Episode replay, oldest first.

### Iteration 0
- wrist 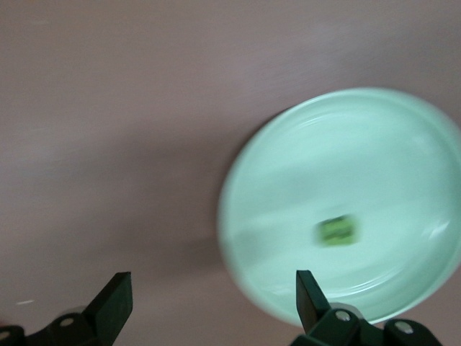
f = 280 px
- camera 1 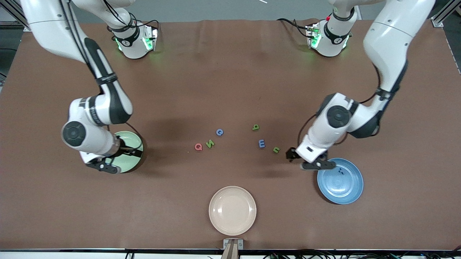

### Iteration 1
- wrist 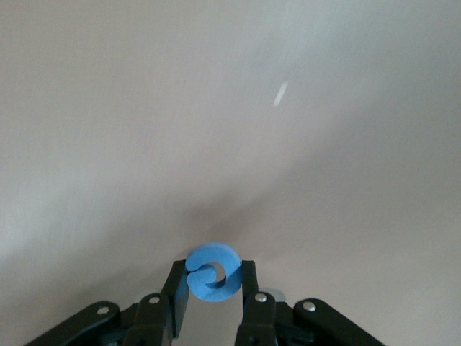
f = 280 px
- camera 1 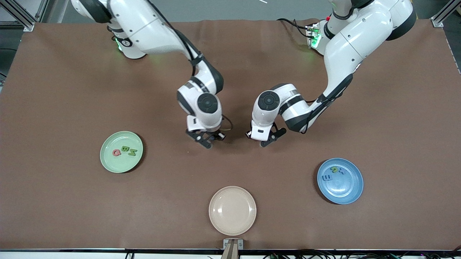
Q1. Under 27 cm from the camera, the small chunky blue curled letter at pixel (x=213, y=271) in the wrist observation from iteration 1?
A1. yes

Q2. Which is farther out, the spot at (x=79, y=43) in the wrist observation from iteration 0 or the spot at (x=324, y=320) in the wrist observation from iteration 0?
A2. the spot at (x=79, y=43) in the wrist observation from iteration 0

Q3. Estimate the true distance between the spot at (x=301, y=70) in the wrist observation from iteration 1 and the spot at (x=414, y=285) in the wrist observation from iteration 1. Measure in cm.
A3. roughly 17 cm

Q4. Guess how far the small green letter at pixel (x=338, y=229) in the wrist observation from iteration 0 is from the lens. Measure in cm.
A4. roughly 24 cm

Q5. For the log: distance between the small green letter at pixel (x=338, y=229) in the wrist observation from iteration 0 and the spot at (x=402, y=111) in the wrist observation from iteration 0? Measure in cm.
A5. roughly 11 cm

